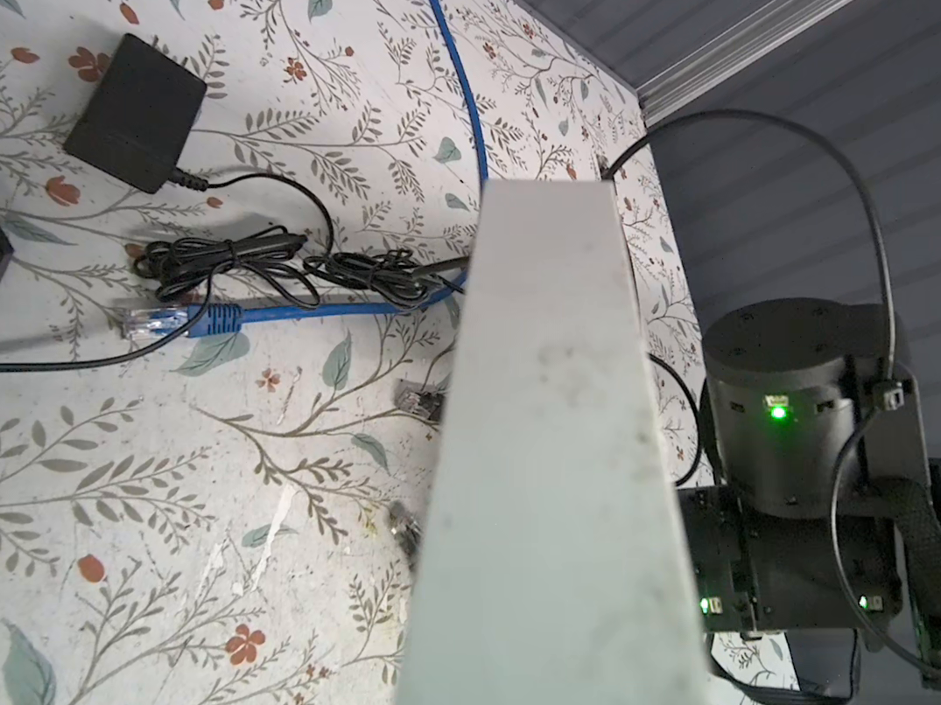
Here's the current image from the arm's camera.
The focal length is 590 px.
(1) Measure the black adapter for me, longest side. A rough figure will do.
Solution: roughly 5 centimetres
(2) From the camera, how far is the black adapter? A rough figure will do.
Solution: roughly 24 centimetres
